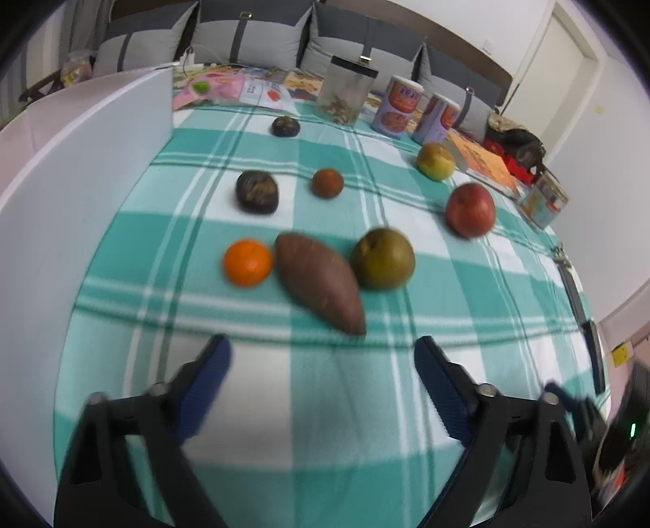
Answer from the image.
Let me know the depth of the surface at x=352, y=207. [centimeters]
About 24.9 centimeters.

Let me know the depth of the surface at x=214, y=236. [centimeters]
About 18.5 centimeters.

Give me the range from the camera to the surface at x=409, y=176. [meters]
About 0.336 meters.

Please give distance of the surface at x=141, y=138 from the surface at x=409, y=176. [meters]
About 0.348 meters.

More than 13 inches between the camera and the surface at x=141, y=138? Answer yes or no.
No.

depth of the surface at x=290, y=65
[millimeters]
About 877 millimeters.

